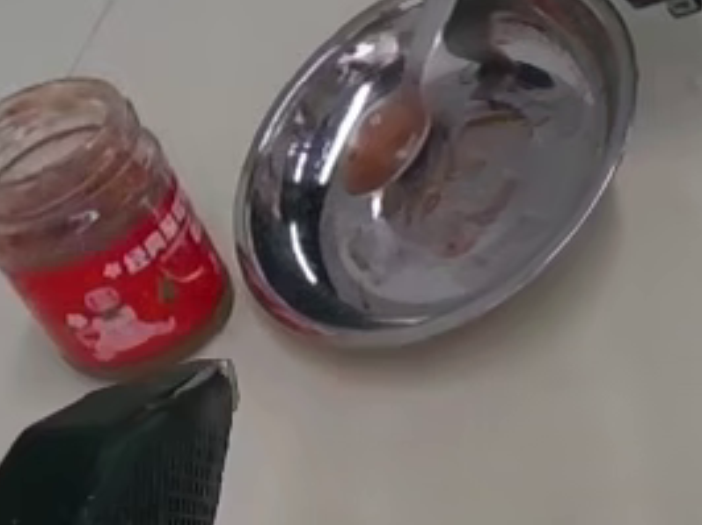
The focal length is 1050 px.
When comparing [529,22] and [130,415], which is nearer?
[130,415]

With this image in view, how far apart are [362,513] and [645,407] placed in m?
0.080

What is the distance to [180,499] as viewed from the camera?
8.6 cm

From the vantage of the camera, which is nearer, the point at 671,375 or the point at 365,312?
the point at 671,375

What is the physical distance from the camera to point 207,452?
0.095 meters

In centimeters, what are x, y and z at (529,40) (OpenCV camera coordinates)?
(5.8, -7.2, 33.7)

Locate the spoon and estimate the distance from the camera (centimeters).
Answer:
[386, 122], 35.5 centimeters

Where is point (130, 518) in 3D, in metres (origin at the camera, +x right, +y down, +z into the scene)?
(-0.015, 0.018, 0.076)

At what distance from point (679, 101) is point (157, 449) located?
311 mm

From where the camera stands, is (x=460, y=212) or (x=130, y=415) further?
(x=460, y=212)

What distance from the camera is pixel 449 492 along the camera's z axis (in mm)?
270

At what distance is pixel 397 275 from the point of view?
1.069ft

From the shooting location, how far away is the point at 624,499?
0.824ft

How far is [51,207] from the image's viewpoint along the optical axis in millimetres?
296

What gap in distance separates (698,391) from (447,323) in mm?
72

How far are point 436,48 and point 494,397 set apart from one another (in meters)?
0.124

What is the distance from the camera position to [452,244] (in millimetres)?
325

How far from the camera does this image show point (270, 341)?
1.094 feet
